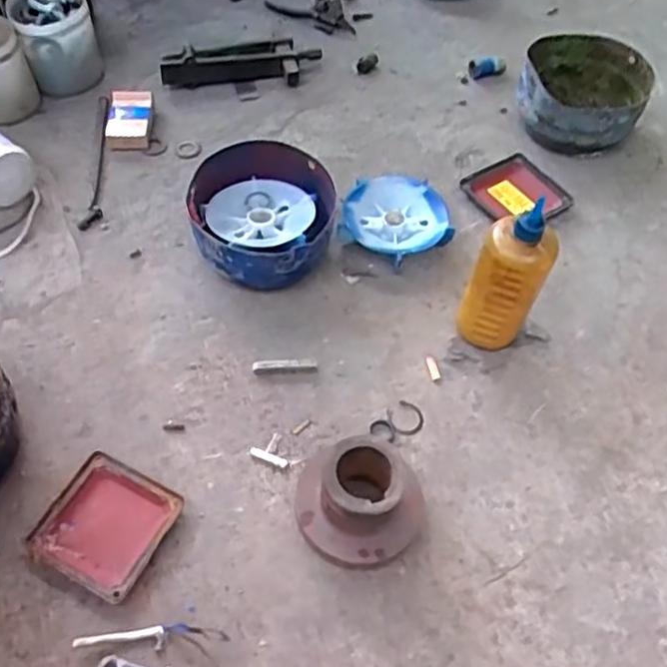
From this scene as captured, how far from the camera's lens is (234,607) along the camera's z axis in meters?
0.613

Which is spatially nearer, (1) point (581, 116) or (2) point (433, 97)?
(1) point (581, 116)

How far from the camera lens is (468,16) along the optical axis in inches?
46.63

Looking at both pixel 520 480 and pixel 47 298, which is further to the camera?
pixel 47 298

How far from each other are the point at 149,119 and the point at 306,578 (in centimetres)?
66.7

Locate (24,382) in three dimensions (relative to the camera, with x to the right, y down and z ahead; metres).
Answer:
(-0.340, 0.054, 0.737)

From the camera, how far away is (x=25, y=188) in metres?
0.888

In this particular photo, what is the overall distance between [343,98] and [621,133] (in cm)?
38.6

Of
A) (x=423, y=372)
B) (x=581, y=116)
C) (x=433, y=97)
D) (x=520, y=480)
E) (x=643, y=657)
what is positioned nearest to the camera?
(x=643, y=657)

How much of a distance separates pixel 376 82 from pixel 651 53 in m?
0.468

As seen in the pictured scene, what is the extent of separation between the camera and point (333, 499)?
587 mm

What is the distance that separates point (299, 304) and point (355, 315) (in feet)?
0.227

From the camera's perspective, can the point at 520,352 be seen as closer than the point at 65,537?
No

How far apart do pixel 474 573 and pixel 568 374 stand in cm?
25.8

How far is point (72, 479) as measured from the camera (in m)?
0.666

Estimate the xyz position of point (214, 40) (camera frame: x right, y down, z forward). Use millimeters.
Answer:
(-185, -454, 1060)

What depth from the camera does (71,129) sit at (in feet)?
3.167

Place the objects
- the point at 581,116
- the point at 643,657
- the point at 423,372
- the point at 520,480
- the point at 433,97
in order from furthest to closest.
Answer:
the point at 433,97 → the point at 581,116 → the point at 423,372 → the point at 520,480 → the point at 643,657

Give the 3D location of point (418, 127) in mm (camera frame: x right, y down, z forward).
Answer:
(123, -300, 1012)

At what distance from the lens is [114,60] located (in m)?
1.092

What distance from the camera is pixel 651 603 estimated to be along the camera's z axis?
0.638 meters

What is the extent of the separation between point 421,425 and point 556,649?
9.42 inches

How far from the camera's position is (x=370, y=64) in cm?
107.5
